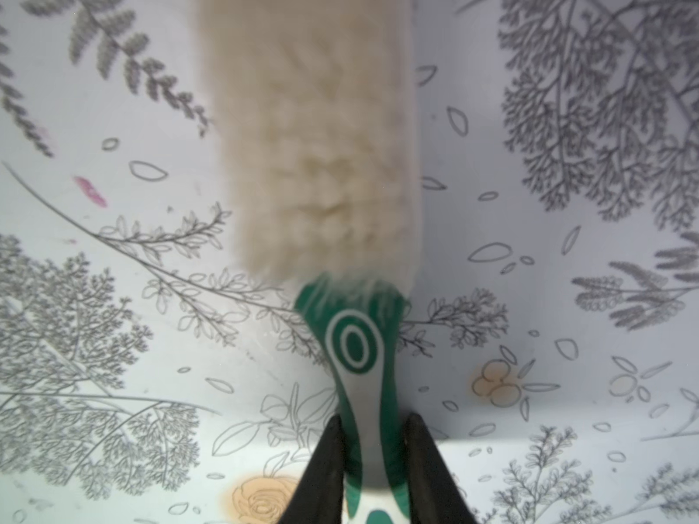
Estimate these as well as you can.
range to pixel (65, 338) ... 9 cm.
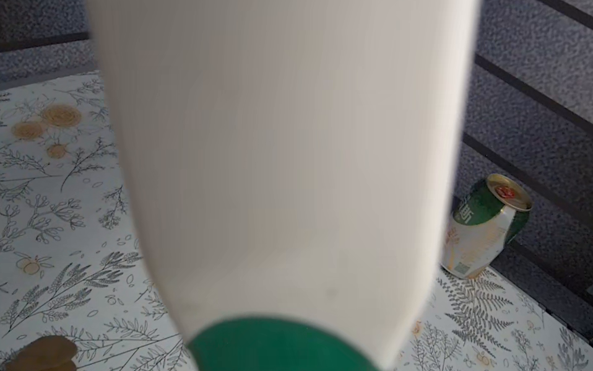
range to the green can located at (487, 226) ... 46 cm.
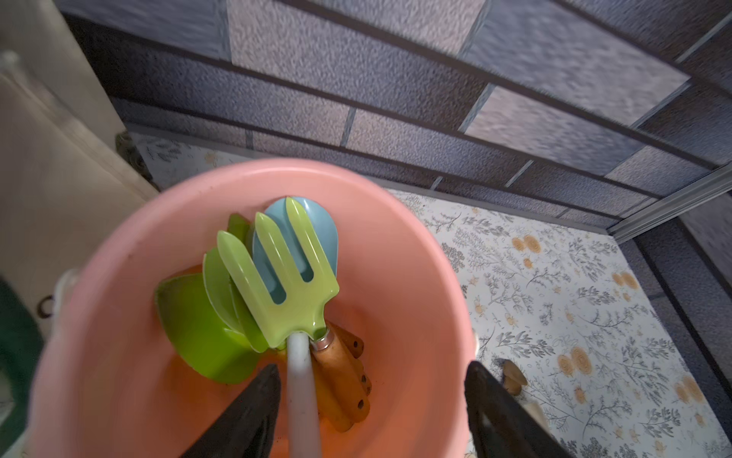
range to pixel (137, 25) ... 28 cm.
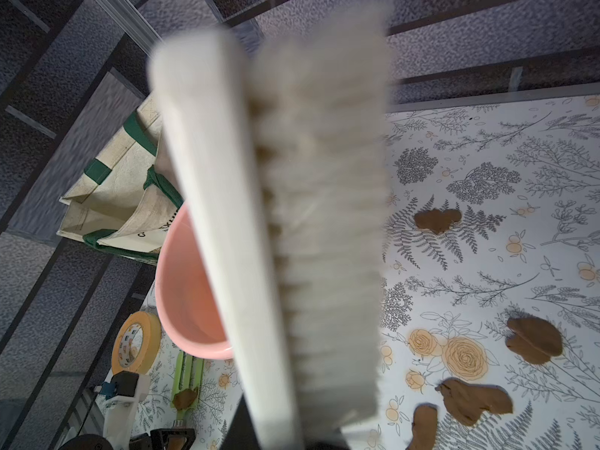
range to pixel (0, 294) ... 41 cm.
